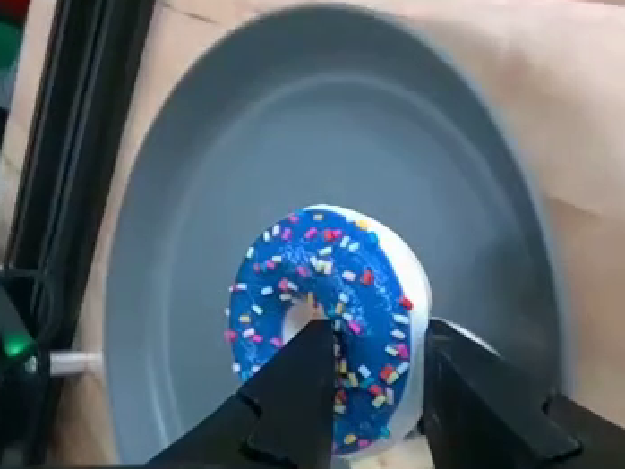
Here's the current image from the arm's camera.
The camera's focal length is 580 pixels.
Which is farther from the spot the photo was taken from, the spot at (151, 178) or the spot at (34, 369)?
The spot at (34, 369) lies farther out.
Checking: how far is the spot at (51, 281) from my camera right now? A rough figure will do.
Approximately 29 centimetres.
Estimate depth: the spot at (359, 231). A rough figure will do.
Roughly 11 centimetres.
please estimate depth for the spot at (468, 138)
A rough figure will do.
Around 14 centimetres.
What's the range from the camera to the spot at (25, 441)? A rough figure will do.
Looks like 31 centimetres.
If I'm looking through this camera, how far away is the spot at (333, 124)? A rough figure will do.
Roughly 18 centimetres from the viewpoint.
